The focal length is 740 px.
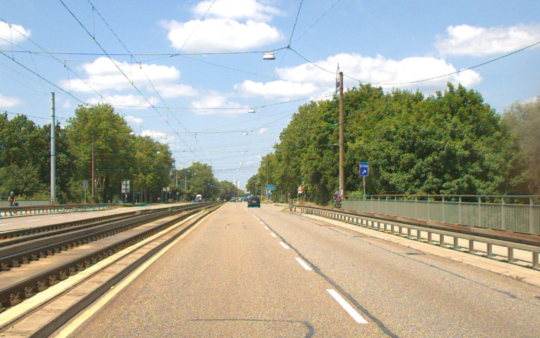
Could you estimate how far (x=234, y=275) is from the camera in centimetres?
1330

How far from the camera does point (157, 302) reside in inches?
396

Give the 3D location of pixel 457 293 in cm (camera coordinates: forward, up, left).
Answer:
(1128, -180, -285)

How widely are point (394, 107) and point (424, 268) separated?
151 feet

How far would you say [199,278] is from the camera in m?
12.9

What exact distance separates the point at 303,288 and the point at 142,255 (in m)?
5.14

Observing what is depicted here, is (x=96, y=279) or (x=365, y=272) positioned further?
(x=365, y=272)

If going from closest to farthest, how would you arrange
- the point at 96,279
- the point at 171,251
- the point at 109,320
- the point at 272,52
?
the point at 109,320 → the point at 96,279 → the point at 171,251 → the point at 272,52

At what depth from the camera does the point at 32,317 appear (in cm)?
804

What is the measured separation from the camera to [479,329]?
837 centimetres

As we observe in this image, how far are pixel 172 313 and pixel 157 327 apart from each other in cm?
100

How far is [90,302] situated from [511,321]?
5.34 meters

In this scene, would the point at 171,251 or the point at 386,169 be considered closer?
the point at 171,251

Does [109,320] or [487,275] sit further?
[487,275]

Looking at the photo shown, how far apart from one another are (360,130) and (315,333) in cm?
5700

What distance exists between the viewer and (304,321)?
8.63 metres

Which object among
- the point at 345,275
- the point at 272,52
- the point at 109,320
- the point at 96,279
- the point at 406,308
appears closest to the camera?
the point at 109,320

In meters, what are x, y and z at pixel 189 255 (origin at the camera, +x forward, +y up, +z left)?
(17.61, -1.97, 1.94)

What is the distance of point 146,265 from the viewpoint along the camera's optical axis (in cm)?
1489

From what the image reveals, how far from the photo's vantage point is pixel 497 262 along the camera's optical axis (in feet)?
51.8

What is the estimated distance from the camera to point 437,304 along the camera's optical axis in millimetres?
10082

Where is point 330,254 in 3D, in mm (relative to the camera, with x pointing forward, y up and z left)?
(18468, -2035, -1511)

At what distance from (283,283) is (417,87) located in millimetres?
58158
